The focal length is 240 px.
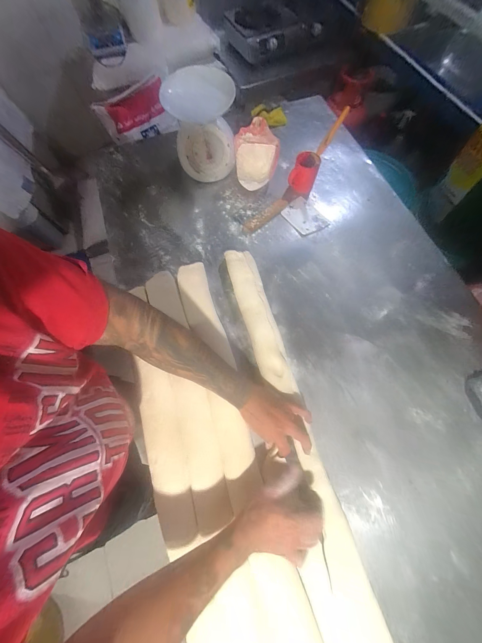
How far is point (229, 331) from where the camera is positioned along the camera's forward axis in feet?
1.98

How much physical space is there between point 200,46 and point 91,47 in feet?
1.88

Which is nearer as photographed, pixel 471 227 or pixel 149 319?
pixel 149 319

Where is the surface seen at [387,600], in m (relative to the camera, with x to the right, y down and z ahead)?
(0.256, 0.485, 0.419)

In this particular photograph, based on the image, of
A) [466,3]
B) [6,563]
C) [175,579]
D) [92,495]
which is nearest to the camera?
[6,563]

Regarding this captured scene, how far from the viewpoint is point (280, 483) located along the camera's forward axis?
1.349 ft

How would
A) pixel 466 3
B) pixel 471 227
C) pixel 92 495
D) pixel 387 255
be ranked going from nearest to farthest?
pixel 92 495 < pixel 387 255 < pixel 471 227 < pixel 466 3

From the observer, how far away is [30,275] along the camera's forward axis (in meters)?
0.24

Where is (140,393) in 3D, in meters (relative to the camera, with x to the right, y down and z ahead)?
(-0.220, 0.157, 0.525)

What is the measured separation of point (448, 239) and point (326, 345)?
86.4cm

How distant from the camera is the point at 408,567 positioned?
0.43 m

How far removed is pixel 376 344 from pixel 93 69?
72.55 inches

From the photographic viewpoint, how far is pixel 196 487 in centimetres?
46.1

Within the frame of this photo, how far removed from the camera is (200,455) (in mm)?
488

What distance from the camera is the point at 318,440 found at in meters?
0.52

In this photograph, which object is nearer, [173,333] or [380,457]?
[173,333]

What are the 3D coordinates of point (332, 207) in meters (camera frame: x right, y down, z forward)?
(0.273, -0.340, 0.714)

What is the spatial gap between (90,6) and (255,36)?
86.0cm

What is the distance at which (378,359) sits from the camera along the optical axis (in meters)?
0.57

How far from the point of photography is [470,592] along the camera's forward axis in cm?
42.3

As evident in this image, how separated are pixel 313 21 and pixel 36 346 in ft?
6.80

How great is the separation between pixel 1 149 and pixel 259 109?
4.892ft

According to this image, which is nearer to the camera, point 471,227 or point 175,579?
point 175,579
